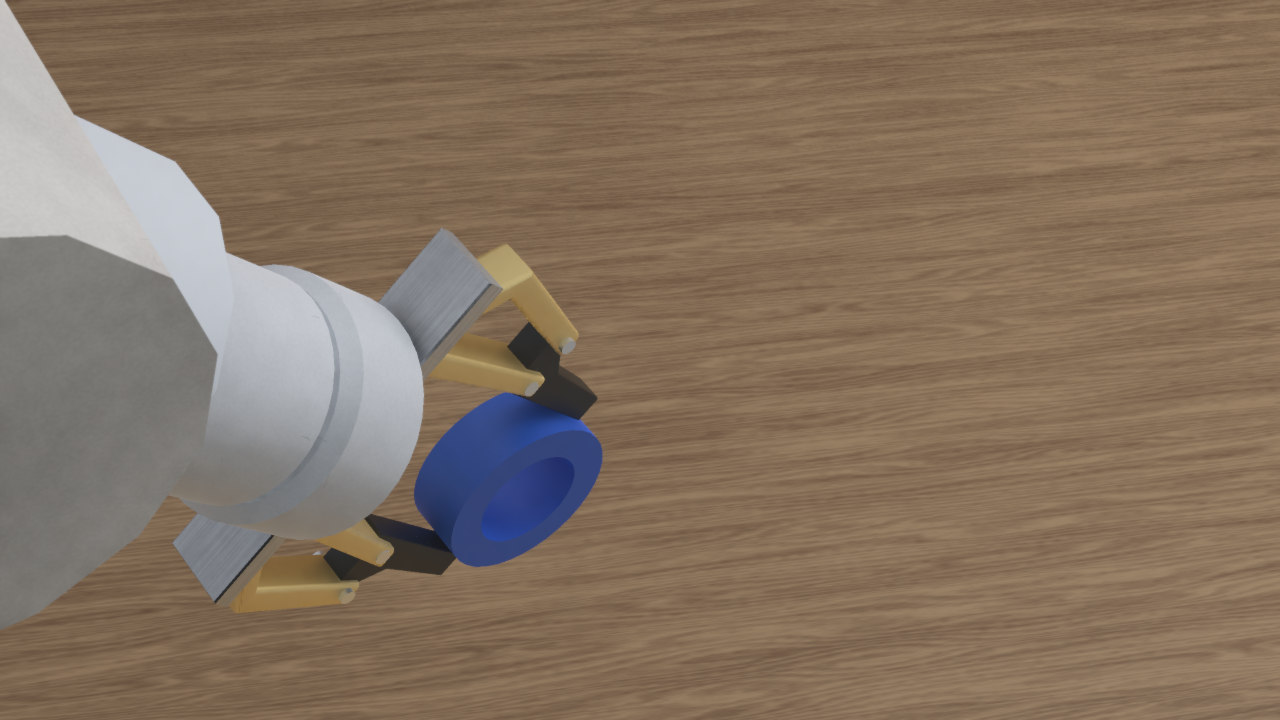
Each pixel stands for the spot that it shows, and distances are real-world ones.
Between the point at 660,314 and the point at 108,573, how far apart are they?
567mm

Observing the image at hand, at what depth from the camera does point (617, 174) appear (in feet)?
6.695

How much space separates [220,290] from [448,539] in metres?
0.173

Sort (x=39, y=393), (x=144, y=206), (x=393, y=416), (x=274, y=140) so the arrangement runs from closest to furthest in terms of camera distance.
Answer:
(x=39, y=393)
(x=144, y=206)
(x=393, y=416)
(x=274, y=140)

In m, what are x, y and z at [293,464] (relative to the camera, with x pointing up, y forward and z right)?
(-0.023, 0.451, -0.078)

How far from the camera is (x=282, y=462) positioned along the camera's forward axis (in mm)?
448

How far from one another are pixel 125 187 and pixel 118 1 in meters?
1.852

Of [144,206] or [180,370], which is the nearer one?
[180,370]

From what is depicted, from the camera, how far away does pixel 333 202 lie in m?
1.989

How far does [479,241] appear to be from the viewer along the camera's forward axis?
1972 mm

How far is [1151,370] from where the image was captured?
1.932 m

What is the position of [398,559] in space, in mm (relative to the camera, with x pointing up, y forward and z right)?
(-55, 554, -67)

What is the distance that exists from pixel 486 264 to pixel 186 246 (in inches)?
4.63

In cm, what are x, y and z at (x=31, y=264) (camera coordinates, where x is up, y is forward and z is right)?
(1.5, 31.1, -9.4)

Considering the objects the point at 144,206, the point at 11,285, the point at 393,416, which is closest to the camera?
the point at 11,285

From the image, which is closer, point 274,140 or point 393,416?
point 393,416

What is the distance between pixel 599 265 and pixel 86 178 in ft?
5.354

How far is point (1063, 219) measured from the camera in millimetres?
2047

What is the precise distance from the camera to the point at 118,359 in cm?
33.8

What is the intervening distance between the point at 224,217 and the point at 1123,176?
919 mm

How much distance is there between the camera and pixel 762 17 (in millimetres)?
2202

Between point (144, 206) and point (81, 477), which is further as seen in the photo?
point (144, 206)

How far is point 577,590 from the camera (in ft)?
5.689
